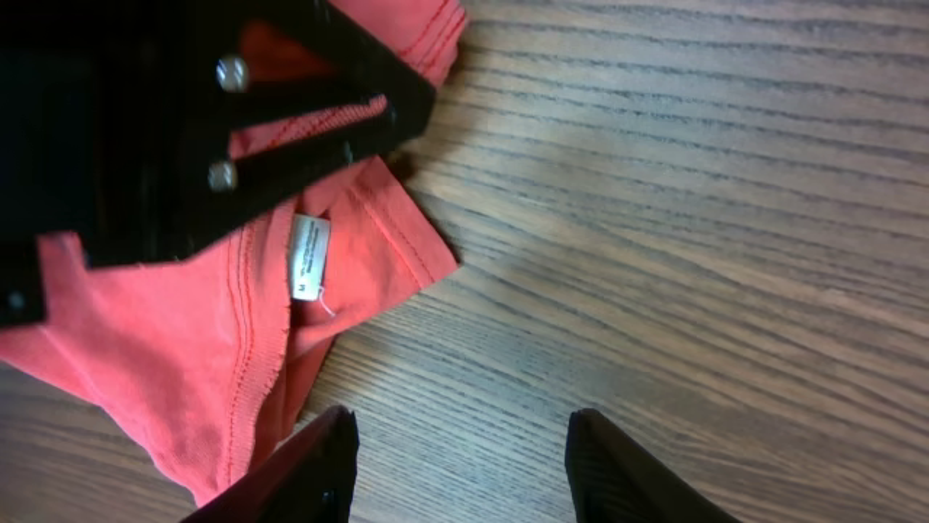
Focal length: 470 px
Measured from the fingertips, the red cloth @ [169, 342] is 16.4 centimetres away.
Measured from the fingertips, the small white tag is 11.6 centimetres away.
